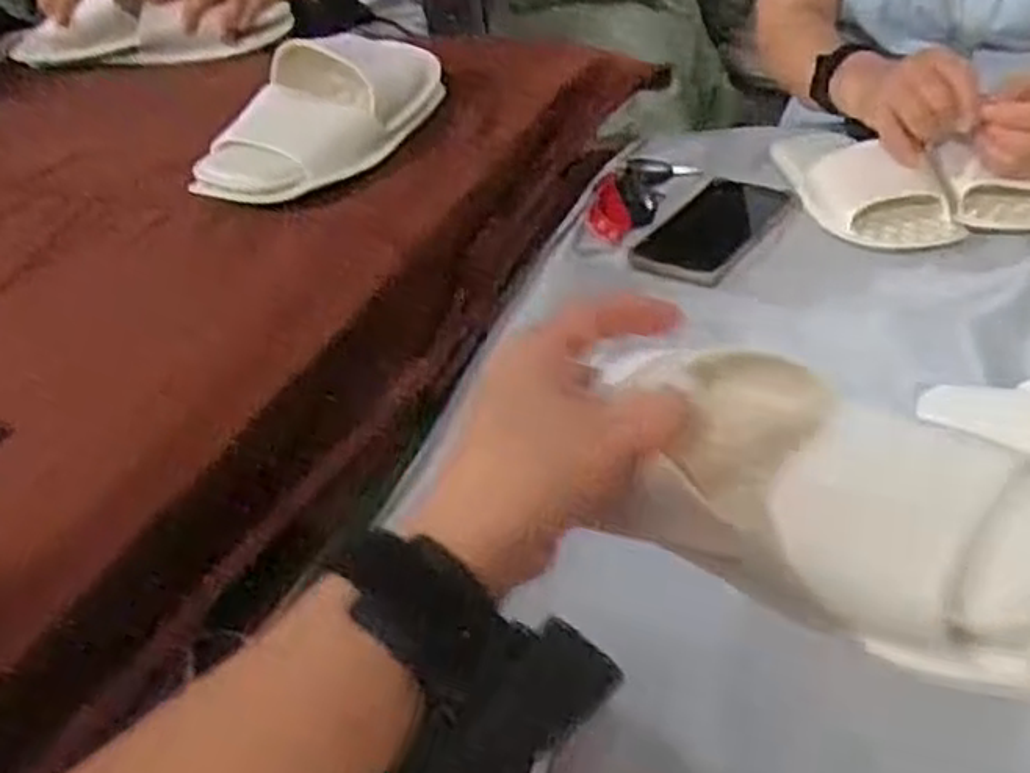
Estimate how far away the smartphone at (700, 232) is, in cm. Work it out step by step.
Opposite edges: (629, 259), (791, 195)
Real size parallel to the image plane ≈ 14.0 cm
Apparent size = √((791 - 629)² + (259 - 195)²) = 174 px
Focal length ≈ 1050 px
Depth = focal length × real size / apparent size = 1050 × 14.0 / 174 = 84.5 cm
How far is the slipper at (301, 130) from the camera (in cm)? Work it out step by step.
Opposite edges: (189, 189), (440, 62)
Real size parallel to the image plane ≈ 20.7 cm
Apparent size = √((440 - 189)² + (189 - 62)²) = 281 px
Depth = focal length × real size / apparent size = 1050 × 20.7 / 281 = 77.3 cm
